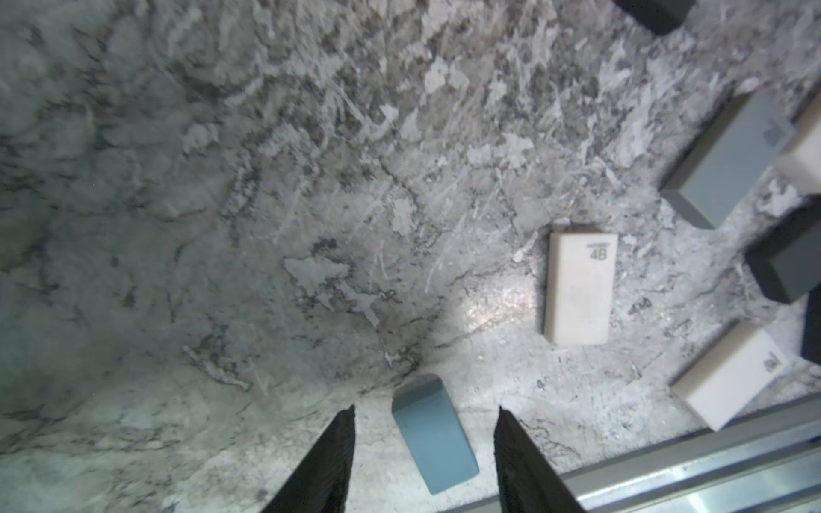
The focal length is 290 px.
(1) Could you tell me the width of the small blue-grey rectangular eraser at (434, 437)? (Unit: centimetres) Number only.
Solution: 2.5
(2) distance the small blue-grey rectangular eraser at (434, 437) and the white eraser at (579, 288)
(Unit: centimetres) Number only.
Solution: 8.5
